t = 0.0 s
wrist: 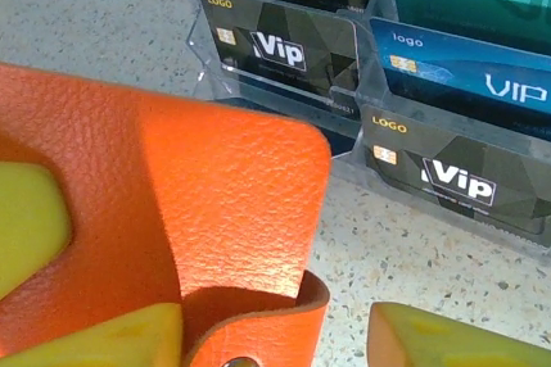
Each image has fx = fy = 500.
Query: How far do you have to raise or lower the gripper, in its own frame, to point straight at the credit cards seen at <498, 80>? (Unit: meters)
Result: Target offset 0.014 meters up.
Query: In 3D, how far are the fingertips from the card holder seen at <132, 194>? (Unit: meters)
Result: The gap is 0.036 meters.
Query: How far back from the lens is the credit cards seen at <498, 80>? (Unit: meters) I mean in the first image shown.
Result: Somewhere near 0.176 meters.
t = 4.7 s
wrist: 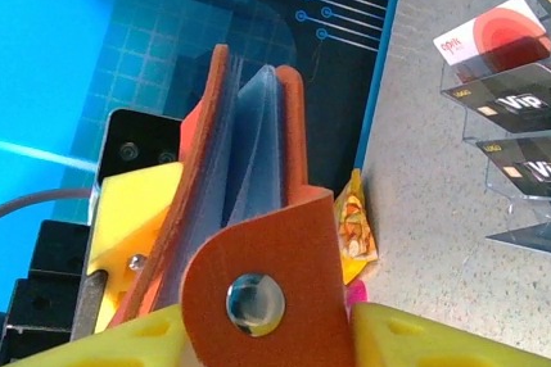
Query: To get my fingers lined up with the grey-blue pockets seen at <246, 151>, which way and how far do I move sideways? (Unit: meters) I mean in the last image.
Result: Roughly 0.007 meters left for the grey-blue pockets seen at <246, 151>.
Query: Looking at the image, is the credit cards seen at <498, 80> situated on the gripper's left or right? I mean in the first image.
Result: It's right for the credit cards seen at <498, 80>.
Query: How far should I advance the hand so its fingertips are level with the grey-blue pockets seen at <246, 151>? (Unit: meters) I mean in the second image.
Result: Looks like 0.034 meters.
